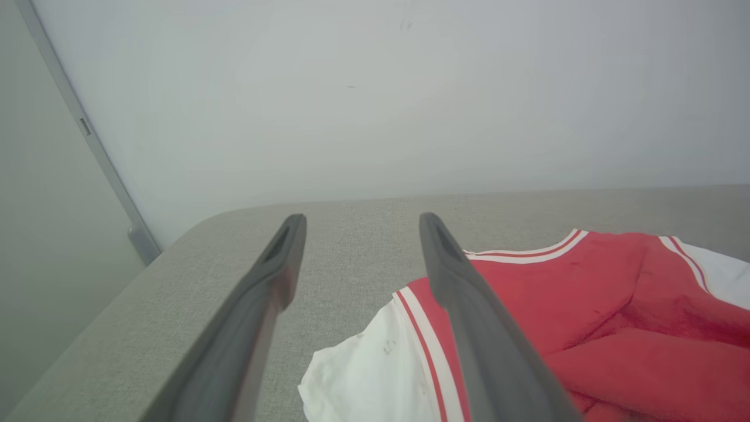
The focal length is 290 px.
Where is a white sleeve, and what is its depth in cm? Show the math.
Position in the image: (363, 384)
Edges: (299, 391), (419, 358)
Size in the image = √((419 - 299)² + (391 - 358)²) = 124 px
True size ≈ 9.5 cm
Distance = focal length × true size / size in the image = 290 × 9.5 / 124 = 22.2 cm
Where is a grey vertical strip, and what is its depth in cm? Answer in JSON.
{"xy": [139, 233], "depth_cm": 74.6}
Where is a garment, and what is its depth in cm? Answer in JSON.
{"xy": [626, 303], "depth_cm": 21.9}
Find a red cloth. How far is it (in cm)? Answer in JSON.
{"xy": [629, 279], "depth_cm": 23.7}
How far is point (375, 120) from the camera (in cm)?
57.8
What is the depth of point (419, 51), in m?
0.512
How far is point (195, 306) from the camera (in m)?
0.304
